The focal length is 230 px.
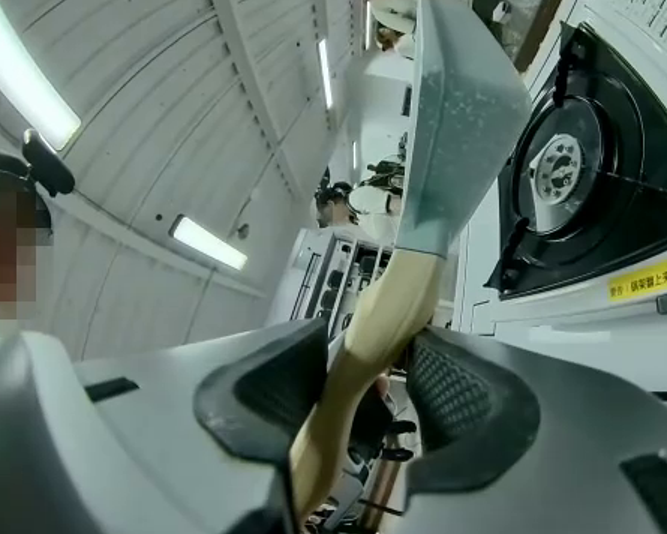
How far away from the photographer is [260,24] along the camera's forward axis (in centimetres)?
164.0

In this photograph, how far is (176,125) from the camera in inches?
61.50

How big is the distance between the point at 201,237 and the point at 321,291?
2.166m

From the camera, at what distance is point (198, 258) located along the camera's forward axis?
242.8cm

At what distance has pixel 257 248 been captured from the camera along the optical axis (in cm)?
365.0

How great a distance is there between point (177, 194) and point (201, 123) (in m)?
0.707

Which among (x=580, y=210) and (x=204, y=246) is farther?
(x=204, y=246)

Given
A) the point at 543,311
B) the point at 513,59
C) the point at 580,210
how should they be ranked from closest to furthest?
the point at 580,210
the point at 543,311
the point at 513,59

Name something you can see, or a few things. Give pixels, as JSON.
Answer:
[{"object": "burner", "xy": [595, 168]}, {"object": "handle", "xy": [379, 320]}, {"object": "pan", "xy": [460, 138]}]

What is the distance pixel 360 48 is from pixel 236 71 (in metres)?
3.330

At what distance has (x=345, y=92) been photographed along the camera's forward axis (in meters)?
3.783

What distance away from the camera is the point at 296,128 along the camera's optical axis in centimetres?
324.7

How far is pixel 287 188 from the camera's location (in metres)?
3.940

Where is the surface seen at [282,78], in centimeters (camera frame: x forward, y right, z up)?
(247.9, -81.5, 254.1)

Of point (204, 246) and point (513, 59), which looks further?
point (204, 246)

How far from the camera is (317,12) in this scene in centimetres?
218.8

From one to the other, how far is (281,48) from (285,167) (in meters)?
1.751

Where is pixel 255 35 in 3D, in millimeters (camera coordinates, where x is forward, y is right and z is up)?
(1693, -1004, 2471)
